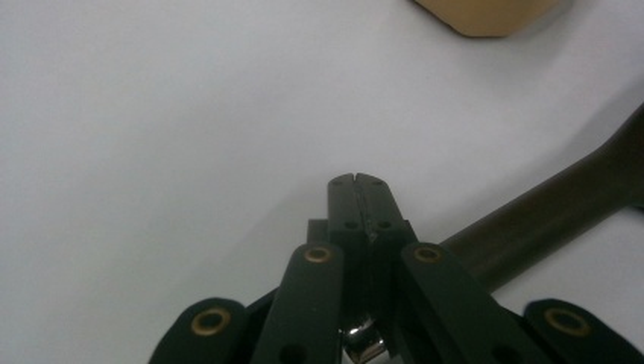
[request] Checking: how far is pixel (357,232) from my camera right now in centimetres? Return JSON.
[reply] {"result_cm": 7.5}
[request] Pixel (11,208) closer than pixel (312,28)? Return JSON.
[reply] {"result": true}
[request] Is the separation between pixel (211,257) and the camera under 20cm? Return JSON.
[reply] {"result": true}
[request] Distance from camera: which is greater, pixel (424,273) or pixel (377,56)? Return JSON.
[reply] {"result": "pixel (377,56)"}
[request] How far apart, point to point, are pixel (357,232) and pixel (555,222) in centimetres? Return JSON.
[reply] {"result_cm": 5.4}
